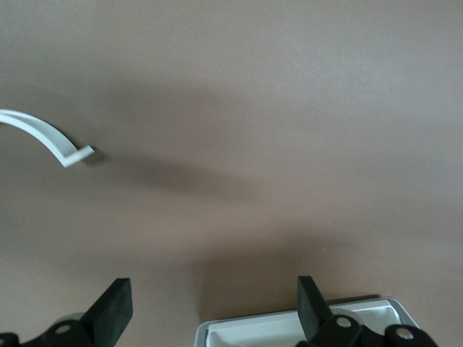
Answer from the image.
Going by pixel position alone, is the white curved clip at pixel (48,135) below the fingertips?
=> No.
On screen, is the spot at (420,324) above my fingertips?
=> No.
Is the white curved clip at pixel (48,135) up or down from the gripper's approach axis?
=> It's up.
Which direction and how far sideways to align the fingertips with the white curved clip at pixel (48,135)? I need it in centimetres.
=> Close to 18.3 centimetres left.
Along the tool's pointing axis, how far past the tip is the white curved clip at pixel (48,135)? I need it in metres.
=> The white curved clip at pixel (48,135): 0.134 metres.
